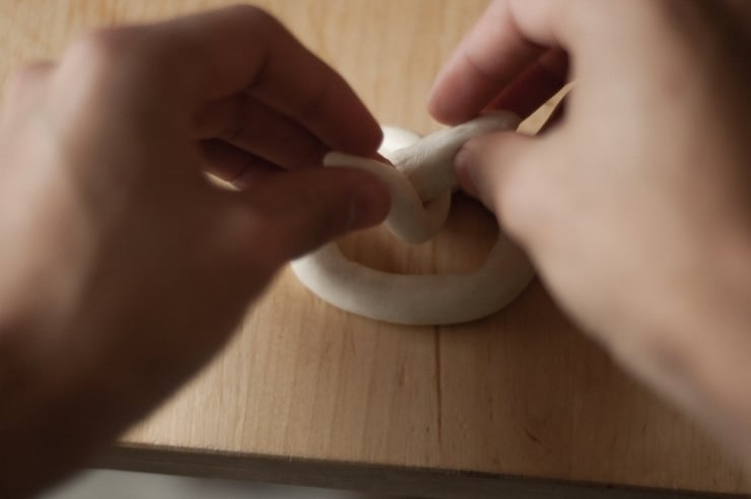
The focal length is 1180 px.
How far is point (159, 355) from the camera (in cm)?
32.6
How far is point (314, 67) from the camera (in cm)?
40.2
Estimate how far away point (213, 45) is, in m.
0.359
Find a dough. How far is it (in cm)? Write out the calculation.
Position in the image: (418, 225)
Opposite edges: (394, 321), (451, 128)
Size in pixels = √((451 - 394)² + (321 - 128)²) = 201 px
Actual size ≈ 7.5 cm
Depth = focal length × actual size / size in pixels = 1180 × 7.5 / 201 = 44.0 cm
